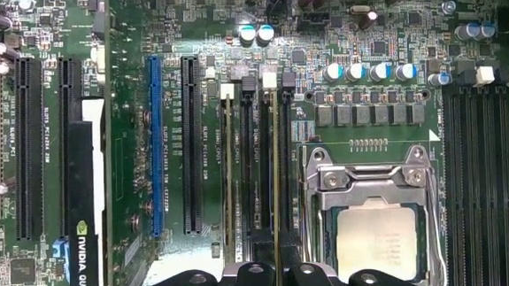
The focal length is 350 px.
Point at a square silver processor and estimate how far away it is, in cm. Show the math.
Position in the image: (377, 243)
Opposite edges: (336, 240), (416, 238)
Size in the image = √((416 - 336)² + (240 - 238)²) = 80 px
Real size ≈ 4.3 cm
Distance = focal length × real size / size in the image = 350 × 4.3 / 80 = 18.8 cm
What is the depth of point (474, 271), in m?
0.192
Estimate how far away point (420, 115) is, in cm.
18.7
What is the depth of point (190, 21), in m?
0.187
